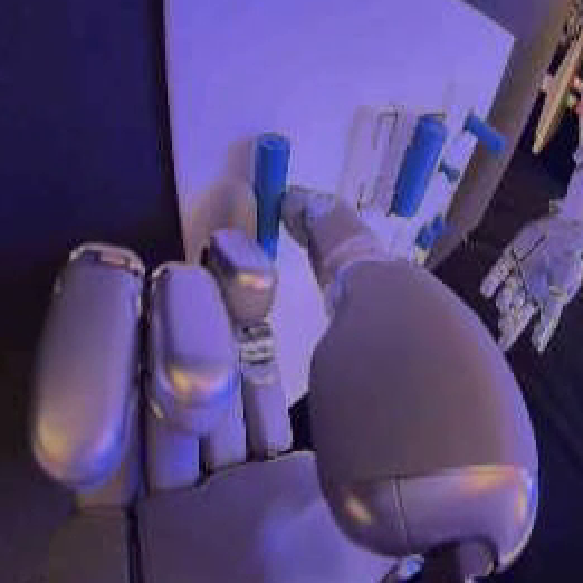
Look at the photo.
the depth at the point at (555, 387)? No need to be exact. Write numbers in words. thirty-three inches
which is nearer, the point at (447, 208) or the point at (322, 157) the point at (322, 157)
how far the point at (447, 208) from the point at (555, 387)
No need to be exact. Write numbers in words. thirty-eight inches
